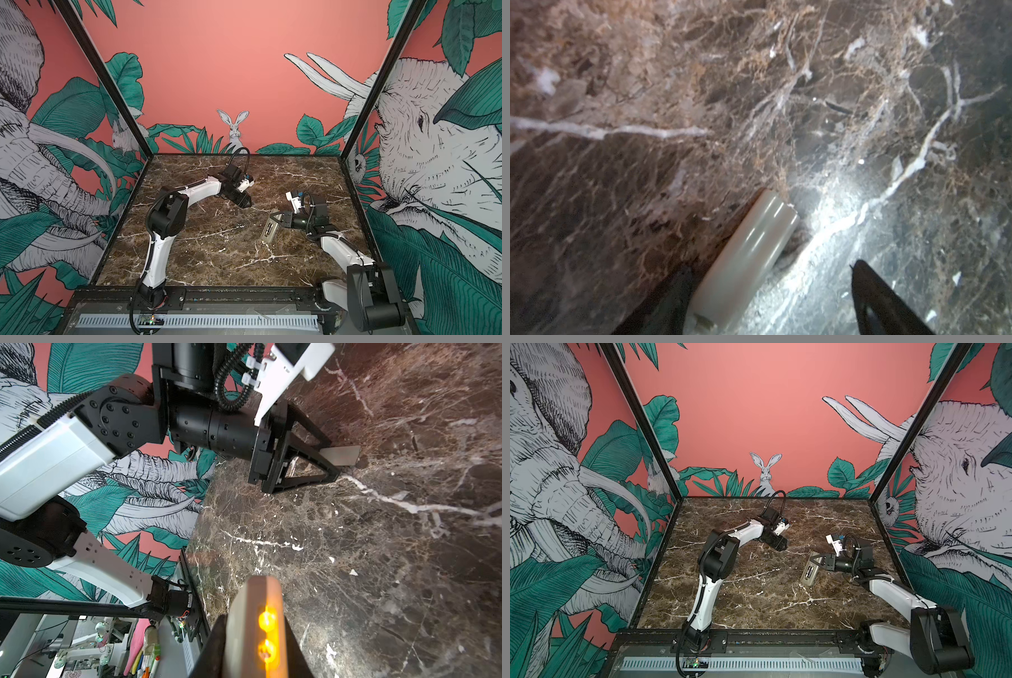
How far ahead along the tool axis is the grey cover plate at [751, 252] from the TCP in cm?
=> approx. 0.7 centimeters
What left-right shift would put the TCP in line with the grey cover plate at [751, 252] in cm?
=> left: 0.7 centimeters
wrist cam: the grey cover plate at [751, 252] above or below the jaws' center line, how far
Give it in cm.
=> up: 0.4 centimeters
